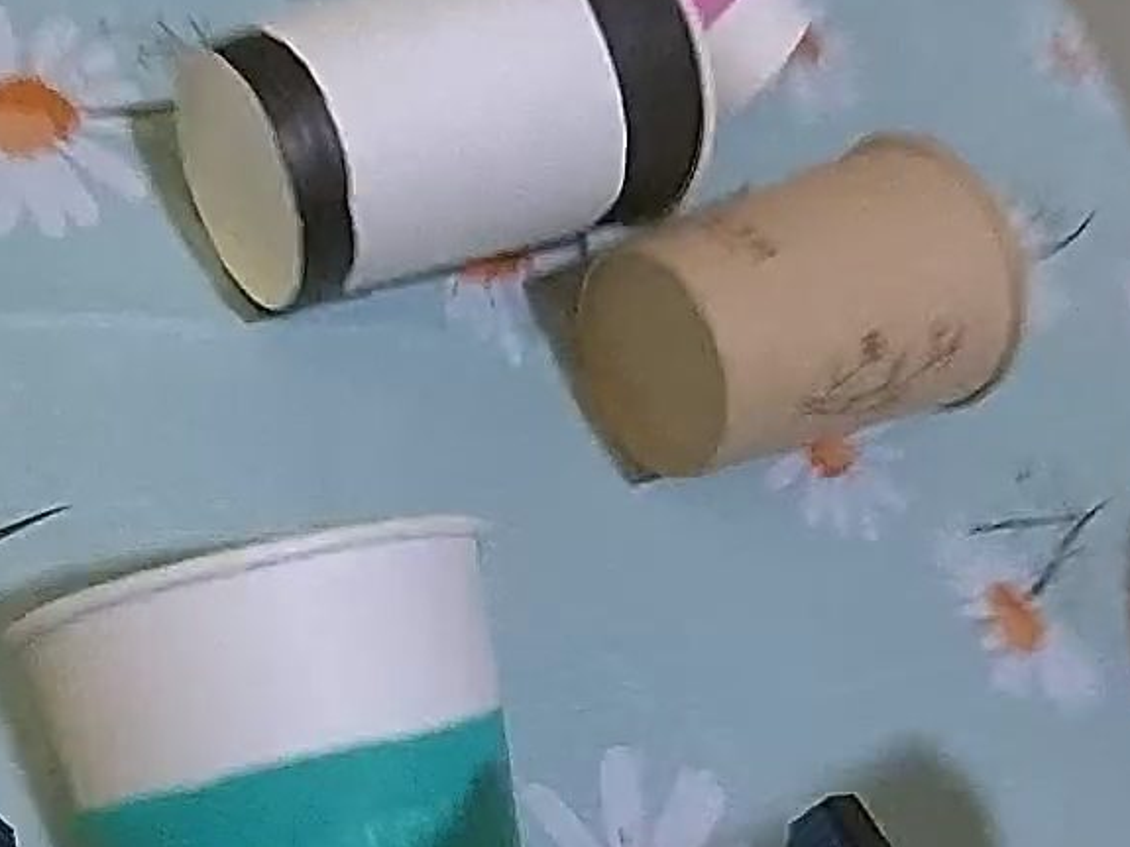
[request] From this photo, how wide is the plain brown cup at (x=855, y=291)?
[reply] ~5.5 cm
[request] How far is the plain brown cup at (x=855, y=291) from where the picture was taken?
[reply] ~24.0 cm
